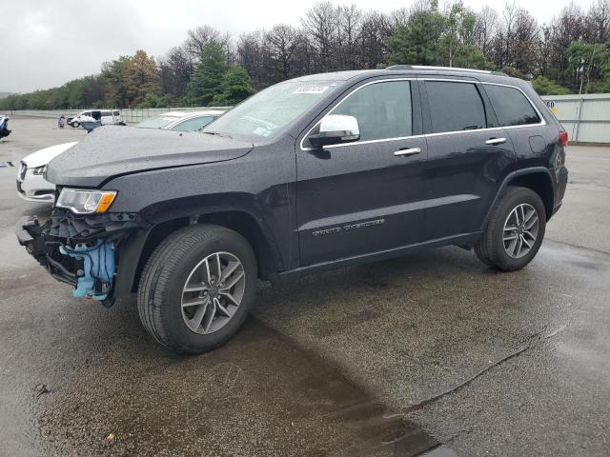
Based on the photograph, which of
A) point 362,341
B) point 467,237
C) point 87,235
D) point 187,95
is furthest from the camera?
point 187,95

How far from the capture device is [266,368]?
132 inches

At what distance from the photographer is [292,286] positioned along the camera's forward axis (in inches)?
193

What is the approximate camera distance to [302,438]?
2660 mm

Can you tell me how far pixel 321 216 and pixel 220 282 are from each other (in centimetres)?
89

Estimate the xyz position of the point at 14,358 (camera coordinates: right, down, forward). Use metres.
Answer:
(-1.97, 0.88, 3.52)

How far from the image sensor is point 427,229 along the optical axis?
443cm

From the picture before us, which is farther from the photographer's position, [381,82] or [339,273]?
[339,273]

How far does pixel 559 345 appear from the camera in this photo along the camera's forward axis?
12.0 feet

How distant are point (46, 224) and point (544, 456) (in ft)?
10.3

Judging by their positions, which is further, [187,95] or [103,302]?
[187,95]

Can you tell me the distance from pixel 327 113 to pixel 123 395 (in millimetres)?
2367

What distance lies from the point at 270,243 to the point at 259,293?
1.19 m

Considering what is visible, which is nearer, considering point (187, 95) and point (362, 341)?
point (362, 341)

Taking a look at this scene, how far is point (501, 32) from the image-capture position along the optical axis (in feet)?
188

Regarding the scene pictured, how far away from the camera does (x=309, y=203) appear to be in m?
3.74

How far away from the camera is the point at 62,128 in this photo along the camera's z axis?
47375 mm

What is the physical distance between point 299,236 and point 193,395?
51.5 inches

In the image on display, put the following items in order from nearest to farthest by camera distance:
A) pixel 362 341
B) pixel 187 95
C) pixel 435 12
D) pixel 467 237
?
1. pixel 362 341
2. pixel 467 237
3. pixel 435 12
4. pixel 187 95

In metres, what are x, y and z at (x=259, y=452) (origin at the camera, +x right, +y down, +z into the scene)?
(-0.22, 1.10, 2.55)

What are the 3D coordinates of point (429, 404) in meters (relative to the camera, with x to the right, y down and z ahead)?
(0.71, 1.00, 2.95)

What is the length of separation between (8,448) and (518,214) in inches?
176

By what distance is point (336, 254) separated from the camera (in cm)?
396
